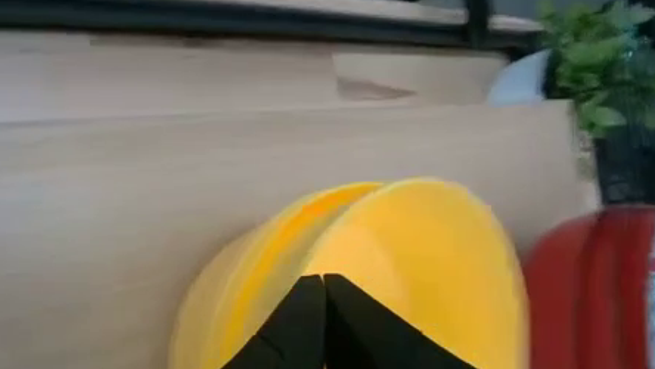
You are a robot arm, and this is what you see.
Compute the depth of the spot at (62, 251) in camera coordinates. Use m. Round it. 0.13 metres
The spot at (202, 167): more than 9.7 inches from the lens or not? No
